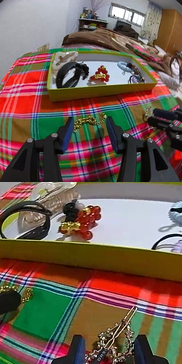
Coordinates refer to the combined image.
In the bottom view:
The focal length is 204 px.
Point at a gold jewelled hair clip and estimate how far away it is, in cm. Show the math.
Position in the image: (112, 349)
Edges: (96, 340), (125, 359)
Span in pixels = √((125 - 96)² + (359 - 340)²) = 35 px
Actual span ≈ 2.4 cm
Depth = focal length × actual span / span in pixels = 204 × 2.4 / 35 = 14.0 cm
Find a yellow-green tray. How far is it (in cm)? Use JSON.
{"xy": [119, 260], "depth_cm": 16.6}
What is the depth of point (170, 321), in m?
0.145
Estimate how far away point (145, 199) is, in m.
0.259
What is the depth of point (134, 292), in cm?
16.6
